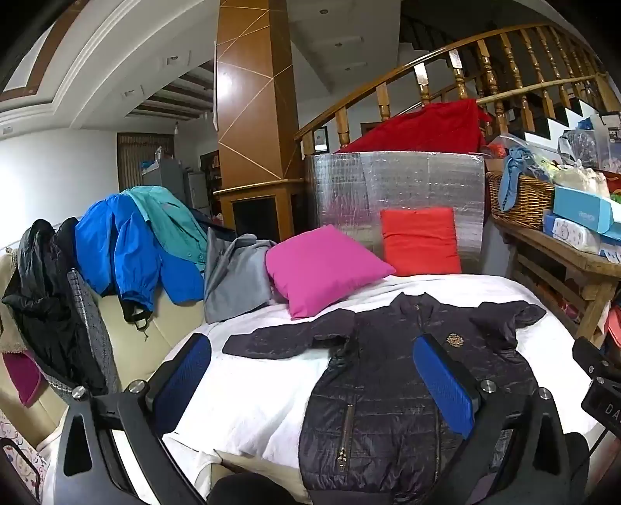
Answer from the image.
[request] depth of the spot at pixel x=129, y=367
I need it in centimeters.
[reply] I'd say 47.3 centimeters.
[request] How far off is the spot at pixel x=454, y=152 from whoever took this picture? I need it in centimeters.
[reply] I'd say 99.3 centimeters.
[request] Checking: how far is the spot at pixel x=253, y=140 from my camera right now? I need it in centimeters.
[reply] 109.4 centimeters from the camera.
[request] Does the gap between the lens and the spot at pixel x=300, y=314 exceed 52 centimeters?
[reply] Yes
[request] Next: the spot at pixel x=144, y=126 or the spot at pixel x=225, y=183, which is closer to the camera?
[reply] The spot at pixel x=225, y=183 is closest.
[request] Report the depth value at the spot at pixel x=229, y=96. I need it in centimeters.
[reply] About 103.2 centimeters.
